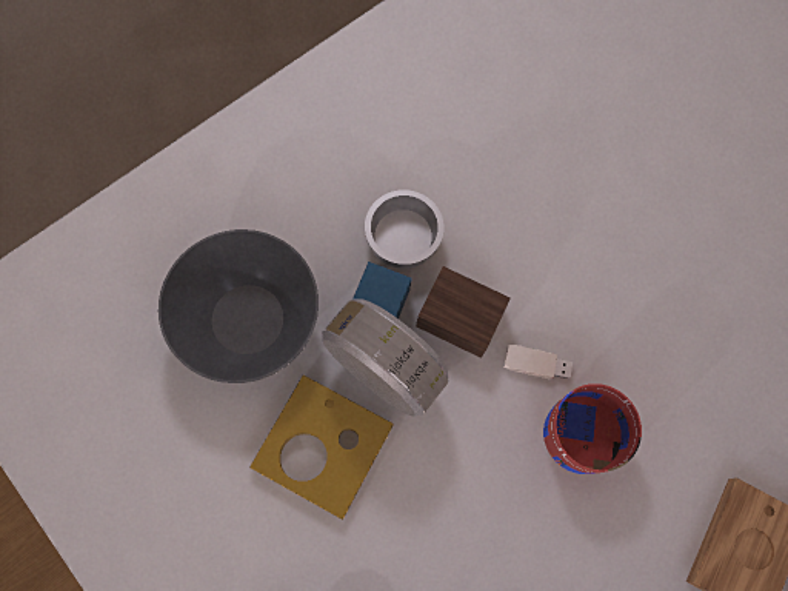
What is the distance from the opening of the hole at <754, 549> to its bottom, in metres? About 0.004 metres.
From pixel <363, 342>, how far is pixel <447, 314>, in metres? About 0.085 metres.
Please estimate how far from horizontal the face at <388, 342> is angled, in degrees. About 1 degree.
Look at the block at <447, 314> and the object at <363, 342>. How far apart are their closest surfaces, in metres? About 0.022 metres.
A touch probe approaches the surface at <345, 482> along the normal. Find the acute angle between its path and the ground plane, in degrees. About 90 degrees.
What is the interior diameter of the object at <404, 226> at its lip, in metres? About 0.048 metres.
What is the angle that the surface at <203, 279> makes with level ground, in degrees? About 51 degrees.
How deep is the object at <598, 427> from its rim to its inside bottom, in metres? About 0.037 metres.
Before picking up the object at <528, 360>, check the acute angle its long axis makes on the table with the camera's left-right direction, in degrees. About 13 degrees.
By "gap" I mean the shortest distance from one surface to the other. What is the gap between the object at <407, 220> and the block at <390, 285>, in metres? About 0.008 metres.
